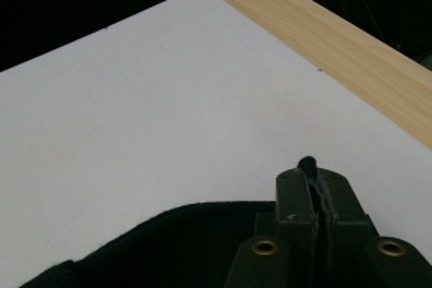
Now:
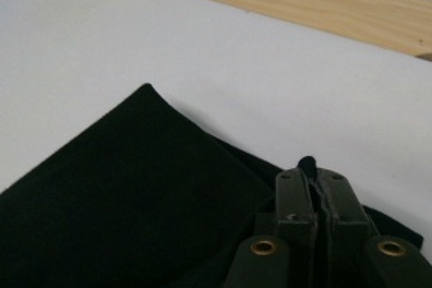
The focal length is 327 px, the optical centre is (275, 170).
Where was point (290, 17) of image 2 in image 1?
out of view
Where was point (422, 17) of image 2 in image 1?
out of view
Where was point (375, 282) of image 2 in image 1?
on the gripper
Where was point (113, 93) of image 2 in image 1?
out of view
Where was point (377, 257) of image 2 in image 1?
on the gripper
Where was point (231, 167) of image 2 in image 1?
out of view
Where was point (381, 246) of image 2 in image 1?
on the gripper
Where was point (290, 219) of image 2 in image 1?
on the gripper
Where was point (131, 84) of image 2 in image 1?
out of view
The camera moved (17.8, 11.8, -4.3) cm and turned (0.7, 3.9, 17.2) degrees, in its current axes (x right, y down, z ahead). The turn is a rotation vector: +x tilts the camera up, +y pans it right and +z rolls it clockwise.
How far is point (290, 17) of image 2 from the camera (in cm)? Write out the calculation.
Same point in image 1: out of view, so can't triangulate
Estimated depth ≈ 28.4 cm
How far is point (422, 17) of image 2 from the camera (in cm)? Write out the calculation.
Same point in image 1: out of view, so can't triangulate
Estimated depth ≈ 25.8 cm
